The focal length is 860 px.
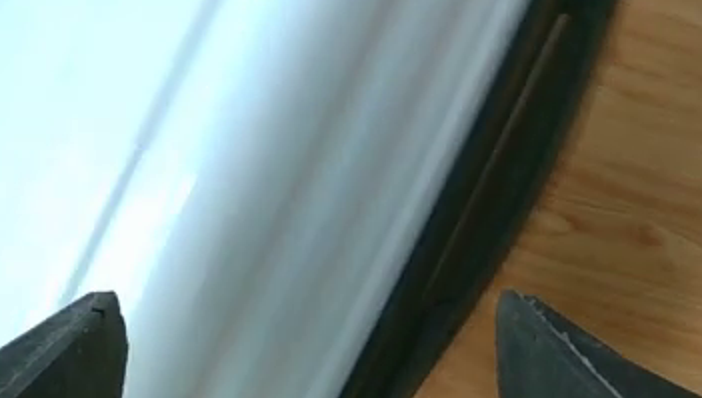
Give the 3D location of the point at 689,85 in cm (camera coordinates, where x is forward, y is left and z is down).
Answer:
(37.7, -14.5, -4.9)

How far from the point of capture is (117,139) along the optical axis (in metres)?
0.195

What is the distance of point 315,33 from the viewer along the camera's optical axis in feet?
0.624

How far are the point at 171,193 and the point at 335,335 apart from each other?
0.074 m

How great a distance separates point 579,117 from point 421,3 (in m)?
0.196

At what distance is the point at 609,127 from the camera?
38.4cm

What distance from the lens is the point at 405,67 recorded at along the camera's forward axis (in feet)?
0.710

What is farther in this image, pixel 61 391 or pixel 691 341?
pixel 691 341

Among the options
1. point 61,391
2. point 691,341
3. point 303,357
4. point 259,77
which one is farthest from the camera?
point 691,341

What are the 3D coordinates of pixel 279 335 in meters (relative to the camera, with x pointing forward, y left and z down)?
(0.219, 0.019, 0.035)

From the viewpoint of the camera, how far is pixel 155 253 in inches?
7.33

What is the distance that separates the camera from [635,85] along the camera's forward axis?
0.385 metres

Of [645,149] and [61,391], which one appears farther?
[645,149]

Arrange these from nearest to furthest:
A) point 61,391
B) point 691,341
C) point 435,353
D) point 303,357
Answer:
1. point 61,391
2. point 303,357
3. point 435,353
4. point 691,341

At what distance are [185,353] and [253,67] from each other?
0.066 meters

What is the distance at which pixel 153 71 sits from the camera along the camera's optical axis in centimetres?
19.6

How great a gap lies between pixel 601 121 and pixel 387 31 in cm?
20.6

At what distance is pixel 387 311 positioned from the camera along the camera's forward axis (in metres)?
0.251

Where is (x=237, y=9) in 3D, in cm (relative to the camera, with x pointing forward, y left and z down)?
(19.1, 2.6, -4.2)

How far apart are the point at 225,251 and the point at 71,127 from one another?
49 millimetres

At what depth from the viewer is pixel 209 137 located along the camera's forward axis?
0.615 feet

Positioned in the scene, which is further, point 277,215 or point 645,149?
point 645,149

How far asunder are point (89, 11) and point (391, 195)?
0.091 meters
